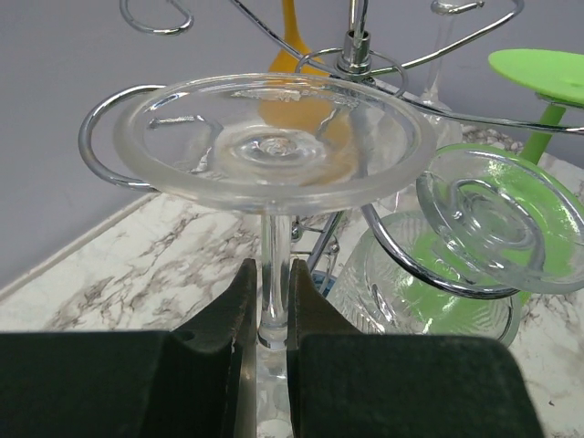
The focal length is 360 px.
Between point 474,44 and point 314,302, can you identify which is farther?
point 474,44

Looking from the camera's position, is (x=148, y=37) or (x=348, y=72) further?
(x=148, y=37)

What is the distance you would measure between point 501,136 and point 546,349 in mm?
425

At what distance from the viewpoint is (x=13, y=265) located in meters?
0.440

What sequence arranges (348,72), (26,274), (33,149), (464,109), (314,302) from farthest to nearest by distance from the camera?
1. (464,109)
2. (26,274)
3. (33,149)
4. (348,72)
5. (314,302)

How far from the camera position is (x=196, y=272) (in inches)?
18.47

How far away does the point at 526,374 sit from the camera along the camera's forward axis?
0.406 metres

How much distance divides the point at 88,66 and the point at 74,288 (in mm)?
266

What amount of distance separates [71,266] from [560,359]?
24.36 inches

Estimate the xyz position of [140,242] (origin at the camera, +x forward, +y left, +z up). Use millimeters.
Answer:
(494, 214, -26)

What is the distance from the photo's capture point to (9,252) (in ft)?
1.403

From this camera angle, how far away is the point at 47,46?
34.8cm

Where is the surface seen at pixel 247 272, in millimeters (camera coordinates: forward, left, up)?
(127, 17, -17)

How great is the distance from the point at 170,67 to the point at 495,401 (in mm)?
531

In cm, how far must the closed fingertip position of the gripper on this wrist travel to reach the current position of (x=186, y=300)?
33.0

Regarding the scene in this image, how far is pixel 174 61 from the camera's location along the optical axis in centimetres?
47.6

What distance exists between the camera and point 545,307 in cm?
46.2

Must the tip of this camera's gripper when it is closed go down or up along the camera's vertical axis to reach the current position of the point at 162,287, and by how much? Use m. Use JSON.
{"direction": "down", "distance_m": 0.063}

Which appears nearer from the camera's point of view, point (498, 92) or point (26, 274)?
point (26, 274)

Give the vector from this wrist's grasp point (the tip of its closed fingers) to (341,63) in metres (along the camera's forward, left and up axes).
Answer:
(0.024, -0.029, 0.097)

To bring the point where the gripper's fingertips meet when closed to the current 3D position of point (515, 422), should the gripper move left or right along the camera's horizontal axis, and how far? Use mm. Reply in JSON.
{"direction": "right", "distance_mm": 26}

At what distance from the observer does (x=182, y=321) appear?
42.6cm

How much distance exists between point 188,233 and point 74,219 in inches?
5.90

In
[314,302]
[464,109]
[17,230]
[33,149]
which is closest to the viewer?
[314,302]

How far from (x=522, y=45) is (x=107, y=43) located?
2.156ft

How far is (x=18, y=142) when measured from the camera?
0.373m

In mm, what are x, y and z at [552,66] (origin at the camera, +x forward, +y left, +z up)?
(167, -121, 74)
